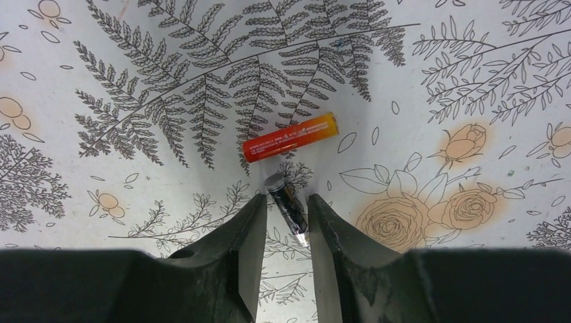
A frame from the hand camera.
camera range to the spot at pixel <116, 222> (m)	0.160
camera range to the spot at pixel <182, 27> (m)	0.116
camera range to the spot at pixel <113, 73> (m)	0.124
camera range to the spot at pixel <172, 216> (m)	0.158
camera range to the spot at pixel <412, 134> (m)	0.135
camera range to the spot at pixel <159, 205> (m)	0.155
